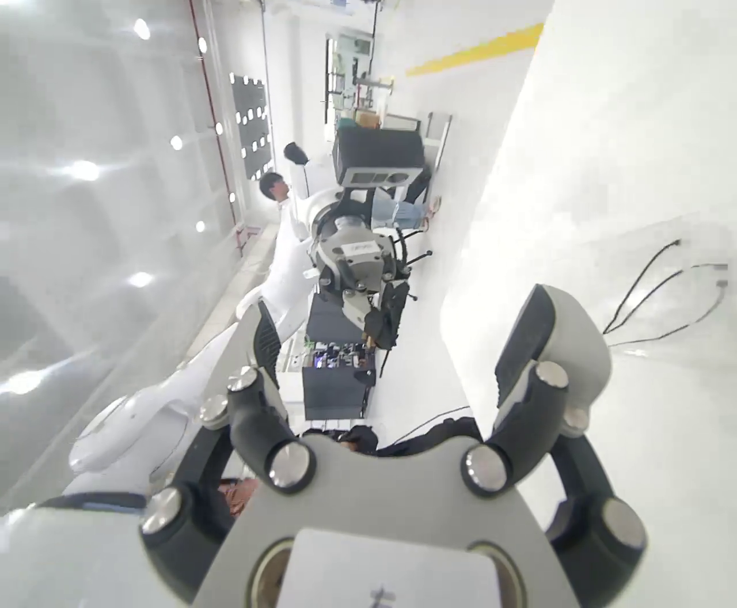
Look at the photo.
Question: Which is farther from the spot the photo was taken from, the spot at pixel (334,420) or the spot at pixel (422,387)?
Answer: spot at pixel (334,420)

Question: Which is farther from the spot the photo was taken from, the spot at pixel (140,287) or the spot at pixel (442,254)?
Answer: spot at pixel (140,287)

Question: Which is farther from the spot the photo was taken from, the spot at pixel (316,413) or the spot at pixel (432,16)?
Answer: spot at pixel (316,413)

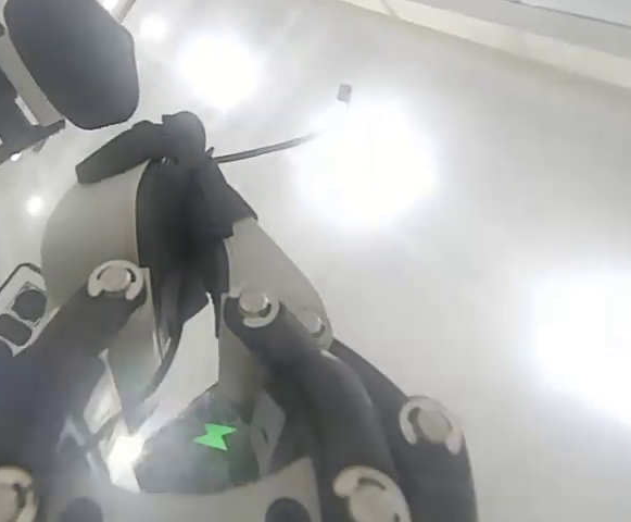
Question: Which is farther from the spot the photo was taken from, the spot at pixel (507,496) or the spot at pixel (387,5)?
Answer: spot at pixel (387,5)

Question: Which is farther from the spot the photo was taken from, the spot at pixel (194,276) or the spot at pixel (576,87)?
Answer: spot at pixel (576,87)

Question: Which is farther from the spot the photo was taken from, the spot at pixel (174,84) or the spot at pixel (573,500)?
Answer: spot at pixel (174,84)

